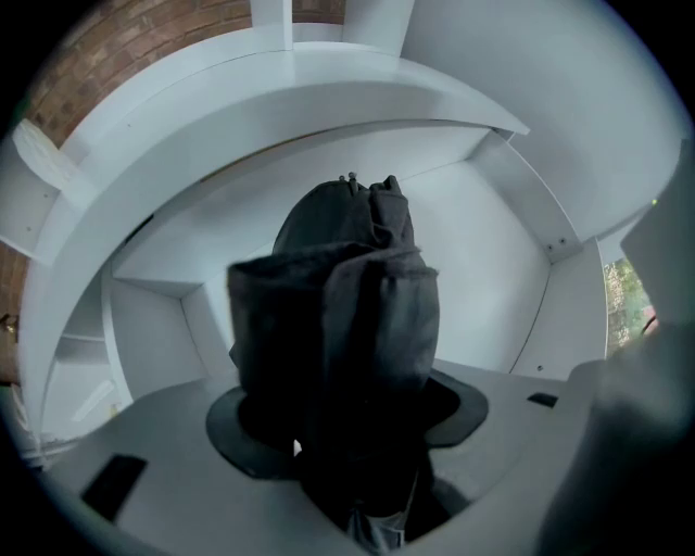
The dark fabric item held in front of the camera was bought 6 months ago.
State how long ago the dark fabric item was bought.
6 months ago
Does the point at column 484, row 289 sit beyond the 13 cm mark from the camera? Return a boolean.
True
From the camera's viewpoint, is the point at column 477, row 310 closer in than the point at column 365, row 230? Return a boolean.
False
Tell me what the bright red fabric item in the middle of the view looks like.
It's black, not red.
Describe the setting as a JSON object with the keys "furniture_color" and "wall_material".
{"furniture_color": "white", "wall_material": "brick"}
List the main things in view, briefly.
Black fabric item, white furniture panels, brick wall, gripper parts
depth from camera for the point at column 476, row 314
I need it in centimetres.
16.4
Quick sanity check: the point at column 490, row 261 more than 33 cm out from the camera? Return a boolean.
False
